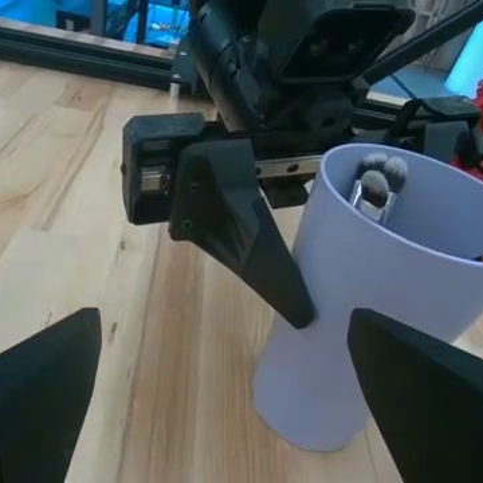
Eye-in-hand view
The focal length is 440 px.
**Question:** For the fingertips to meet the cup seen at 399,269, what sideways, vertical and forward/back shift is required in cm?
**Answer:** Right by 5.2 cm, then up by 0.4 cm, then forward by 2.5 cm.

